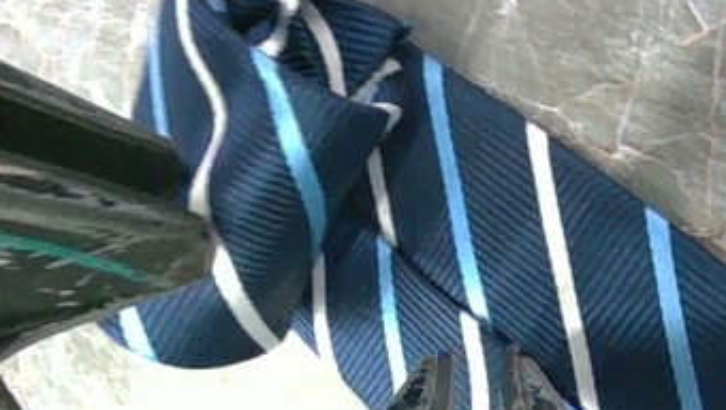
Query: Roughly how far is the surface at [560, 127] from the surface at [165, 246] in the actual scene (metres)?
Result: approx. 0.065 m
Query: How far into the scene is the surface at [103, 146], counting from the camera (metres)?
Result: approx. 0.144 m
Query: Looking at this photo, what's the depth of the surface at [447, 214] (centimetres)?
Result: approx. 16.3 cm
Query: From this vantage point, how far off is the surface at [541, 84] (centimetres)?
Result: approx. 15.3 cm
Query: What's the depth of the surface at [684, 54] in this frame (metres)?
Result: approx. 0.136 m
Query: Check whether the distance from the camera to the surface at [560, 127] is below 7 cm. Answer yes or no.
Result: no
